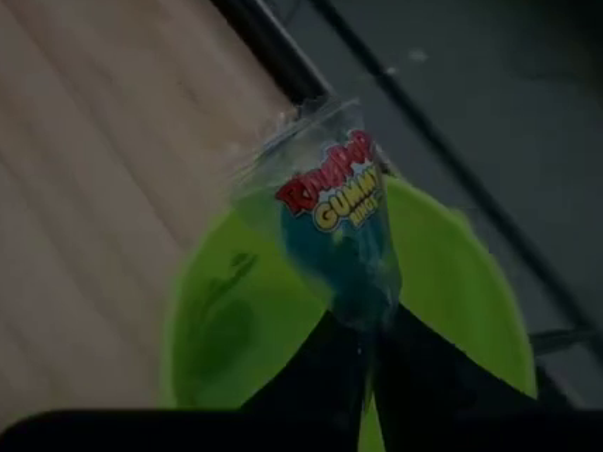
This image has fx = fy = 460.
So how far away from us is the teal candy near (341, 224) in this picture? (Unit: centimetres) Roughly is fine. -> Depth: 8 centimetres.
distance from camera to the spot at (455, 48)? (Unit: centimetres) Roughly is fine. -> It's 185 centimetres away.
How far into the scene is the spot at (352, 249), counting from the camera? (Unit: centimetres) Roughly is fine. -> Its depth is about 9 centimetres.
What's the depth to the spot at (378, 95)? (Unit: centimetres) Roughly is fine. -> 160 centimetres from the camera.
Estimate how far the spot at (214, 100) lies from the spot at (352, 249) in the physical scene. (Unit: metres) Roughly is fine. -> About 0.27 metres apart.
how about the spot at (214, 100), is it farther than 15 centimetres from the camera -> Yes.
